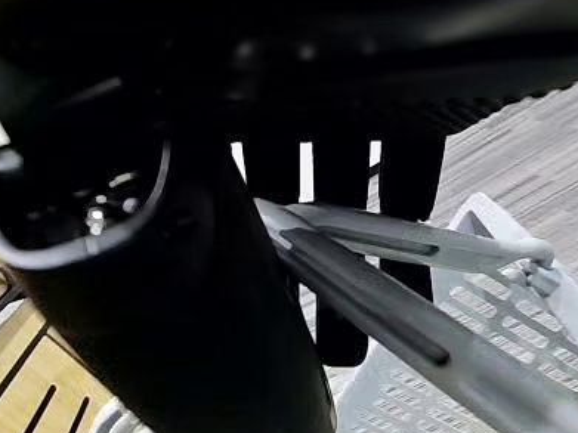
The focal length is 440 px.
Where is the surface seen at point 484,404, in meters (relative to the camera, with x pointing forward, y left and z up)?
(0.073, -0.034, -0.033)

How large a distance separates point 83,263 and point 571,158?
5.337 feet

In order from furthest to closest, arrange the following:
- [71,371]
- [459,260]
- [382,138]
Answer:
[71,371], [459,260], [382,138]

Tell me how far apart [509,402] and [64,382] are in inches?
47.05

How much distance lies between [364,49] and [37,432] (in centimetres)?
109.6

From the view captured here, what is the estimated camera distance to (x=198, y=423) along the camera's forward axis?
0.203 ft

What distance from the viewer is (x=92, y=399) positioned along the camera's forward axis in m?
1.089

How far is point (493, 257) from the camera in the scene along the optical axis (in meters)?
0.125

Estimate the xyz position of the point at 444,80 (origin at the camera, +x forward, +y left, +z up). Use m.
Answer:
(0.057, -0.019, 0.016)

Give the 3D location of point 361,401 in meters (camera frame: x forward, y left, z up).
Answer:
(0.325, -0.056, -0.142)

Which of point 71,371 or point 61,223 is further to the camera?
point 71,371

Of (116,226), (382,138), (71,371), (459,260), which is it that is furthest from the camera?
(71,371)

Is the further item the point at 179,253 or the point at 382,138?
the point at 382,138

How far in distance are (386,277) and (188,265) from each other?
0.044 metres

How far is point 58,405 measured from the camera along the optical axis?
3.244 feet

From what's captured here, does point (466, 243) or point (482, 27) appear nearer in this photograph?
point (482, 27)

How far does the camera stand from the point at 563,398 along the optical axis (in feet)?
0.235

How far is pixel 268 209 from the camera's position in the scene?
91 mm

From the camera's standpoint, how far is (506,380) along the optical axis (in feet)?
0.242

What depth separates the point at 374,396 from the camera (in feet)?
1.057

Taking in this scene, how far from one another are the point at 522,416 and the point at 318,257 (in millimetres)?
45

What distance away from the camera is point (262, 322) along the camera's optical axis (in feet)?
0.196
